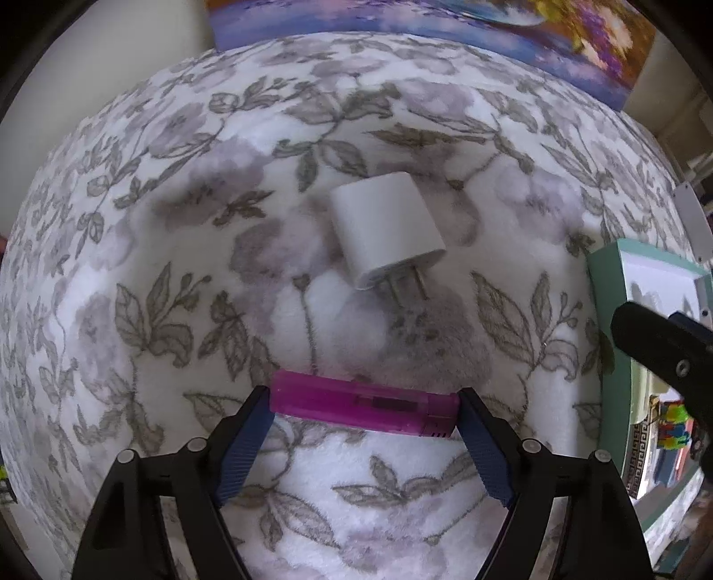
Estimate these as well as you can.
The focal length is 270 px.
Of the surface at (462, 342) and the surface at (442, 423), the one sitting further away is the surface at (462, 342).
The distance between the camera and the surface at (387, 290) comes out to 13 cm.
As the crow flies, the surface at (442, 423) to the surface at (298, 481) is 7 cm.
From the look of it, the surface at (576, 316) is 13 cm from the camera.
In this image, the depth of the surface at (298, 481) is roughly 11 cm.
